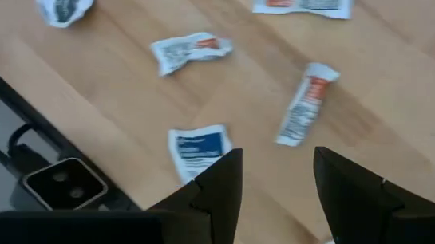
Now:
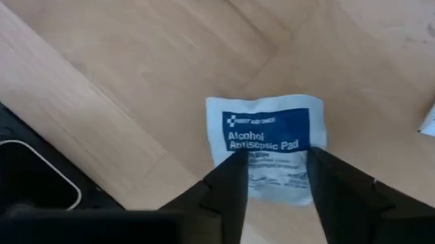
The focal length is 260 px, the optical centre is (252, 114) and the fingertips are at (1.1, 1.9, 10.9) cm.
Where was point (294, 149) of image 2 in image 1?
[215, 156]
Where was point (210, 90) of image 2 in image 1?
[171, 125]
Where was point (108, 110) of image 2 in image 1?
[124, 138]
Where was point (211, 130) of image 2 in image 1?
[171, 147]
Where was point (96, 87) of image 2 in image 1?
[117, 127]
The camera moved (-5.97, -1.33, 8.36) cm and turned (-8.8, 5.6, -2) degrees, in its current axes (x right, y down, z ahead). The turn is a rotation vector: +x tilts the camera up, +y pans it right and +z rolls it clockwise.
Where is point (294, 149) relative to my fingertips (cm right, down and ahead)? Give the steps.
Same point in image 1: (215, 156)
Lens distortion: small
Corrected for the turn = (215, 156) rotated by (8.8, -5.6, 2) degrees = (188, 114)
Shift in x = 188 - 294 = -106 px
Pixels from centre = 188 - 252 = -64 px
Depth = (focal length * move right - pixels from centre * move ahead) / shift = (260 * (-5.97) - (-64) * 8.36) / (-106) = (-1552.2 - (-535.04)) / (-106) = -1017.16 / (-106) = 9.6 cm
Right of the camera = (x - centre x) * depth / focal length = (294 - 252) * 9.6 / 260 = 1.6 cm
Down from the camera = (y - centre y) * depth / focal length = (149 - 114) * 9.6 / 260 = 1.3 cm
From the fingertips = (right, down, depth) - fingertips = (1.6, 1.3, 9.6) - (1.1, 1.9, 10.9) = (0.5, -0.6, -1.3) cm
Between the fingers? yes
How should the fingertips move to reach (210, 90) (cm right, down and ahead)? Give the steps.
Same point in image 1: (171, 125)
Lens distortion: small
Corrected for the turn = (171, 125) rotated by (8.8, -5.6, 2) degrees = (142, 81)
Shift in x = 142 - 210 = -68 px
Pixels from centre = 142 - 252 = -110 px
Depth = (focal length * move right - pixels from centre * move ahead) / shift = (260 * (-5.97) - (-110) * 8.36) / (-68) = (-1552.2 - (-919.6)) / (-68) = -632.6 / (-68) = 9.3 cm
Right of the camera = (x - centre x) * depth / focal length = (210 - 252) * 9.3 / 260 = -1.5 cm
Down from the camera = (y - centre y) * depth / focal length = (90 - 114) * 9.3 / 260 = -0.9 cm
From the fingertips = (right, down, depth) - fingertips = (-1.5, -0.9, 9.3) - (1.1, 1.9, 10.9) = (-2.6, -2.8, -1.6) cm
Between the fingers? no
